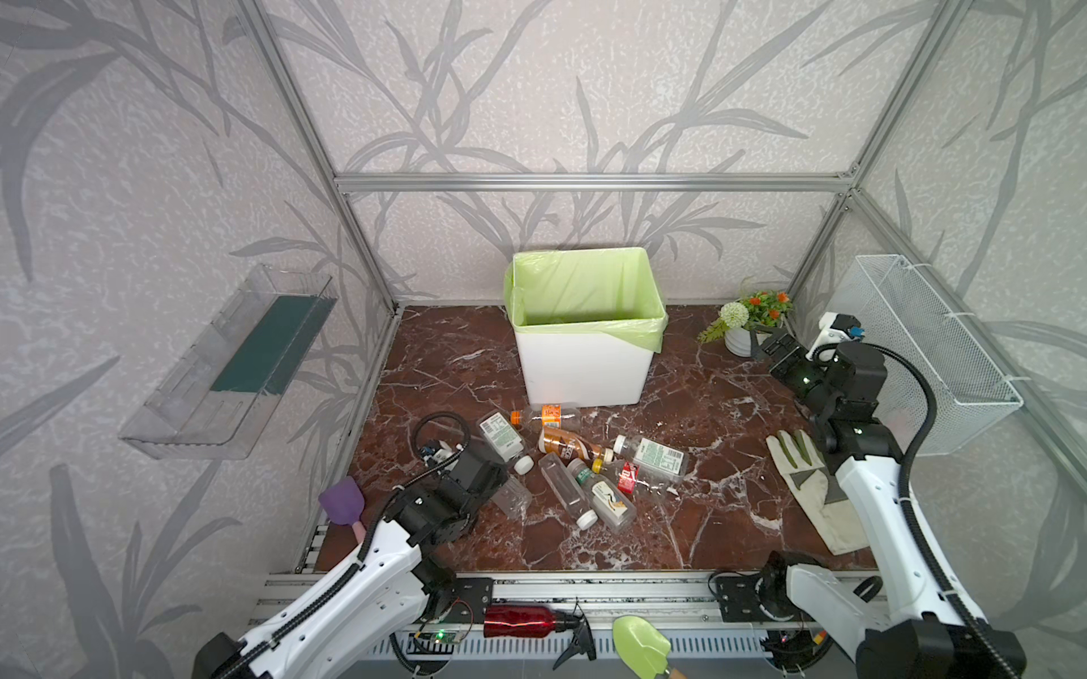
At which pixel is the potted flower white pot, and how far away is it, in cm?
(739, 323), 100.3 cm
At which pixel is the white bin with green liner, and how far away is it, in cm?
(590, 323), 76.8 cm
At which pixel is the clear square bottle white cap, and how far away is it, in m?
(566, 490), 0.814 m
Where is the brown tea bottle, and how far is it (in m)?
(552, 440), 0.894 m
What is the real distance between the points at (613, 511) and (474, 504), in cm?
28.8
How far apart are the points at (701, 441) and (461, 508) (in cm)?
59.0
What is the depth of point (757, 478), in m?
0.905
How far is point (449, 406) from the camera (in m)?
1.019
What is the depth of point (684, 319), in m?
1.208
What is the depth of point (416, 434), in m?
0.692
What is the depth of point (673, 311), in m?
1.239
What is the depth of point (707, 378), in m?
1.078
